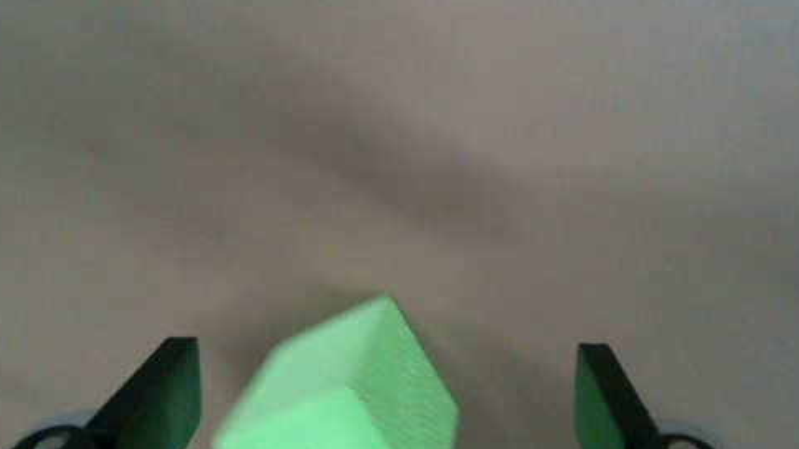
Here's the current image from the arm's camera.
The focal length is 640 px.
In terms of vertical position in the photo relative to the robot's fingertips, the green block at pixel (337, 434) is further down.
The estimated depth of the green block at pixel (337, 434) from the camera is 206 millimeters.
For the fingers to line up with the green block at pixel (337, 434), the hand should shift 20 millimeters left.
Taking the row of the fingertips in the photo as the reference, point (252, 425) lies below it.
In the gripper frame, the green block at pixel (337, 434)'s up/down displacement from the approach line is 39 millimeters down.
